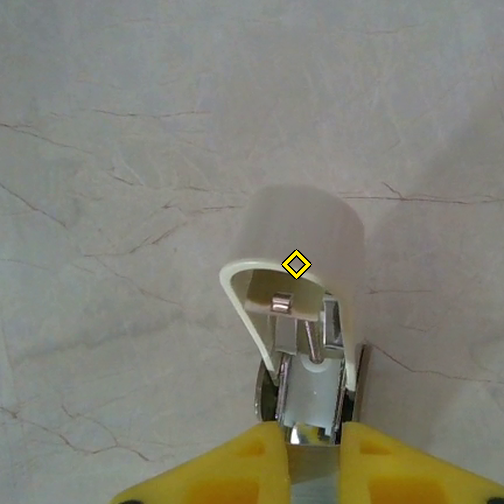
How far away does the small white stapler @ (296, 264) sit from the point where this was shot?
6.6 cm.
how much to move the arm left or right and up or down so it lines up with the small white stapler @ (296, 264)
0.2 cm left, then 4.5 cm up.
